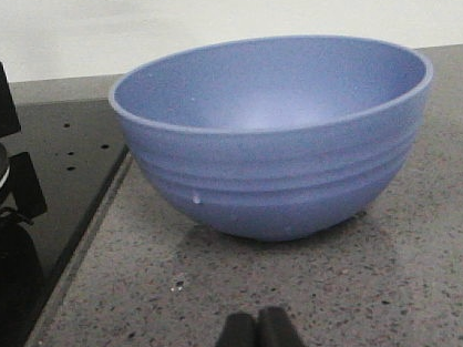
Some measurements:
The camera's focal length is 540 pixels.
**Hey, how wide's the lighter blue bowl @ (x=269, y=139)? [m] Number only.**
0.119

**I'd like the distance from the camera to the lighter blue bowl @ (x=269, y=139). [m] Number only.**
0.194

